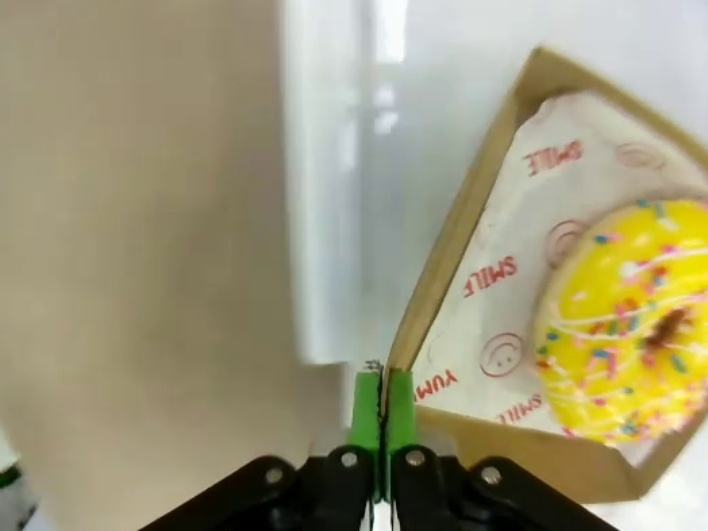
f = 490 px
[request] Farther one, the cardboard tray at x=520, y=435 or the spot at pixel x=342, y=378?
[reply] The spot at pixel x=342, y=378
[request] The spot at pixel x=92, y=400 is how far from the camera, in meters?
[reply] 0.244 m
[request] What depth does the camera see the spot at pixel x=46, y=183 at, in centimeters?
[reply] 19.7 cm
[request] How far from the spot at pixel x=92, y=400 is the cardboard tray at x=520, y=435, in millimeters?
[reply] 225 mm
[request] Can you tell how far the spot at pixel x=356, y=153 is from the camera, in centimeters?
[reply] 15.8 cm
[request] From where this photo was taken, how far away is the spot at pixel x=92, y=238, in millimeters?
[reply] 205 mm
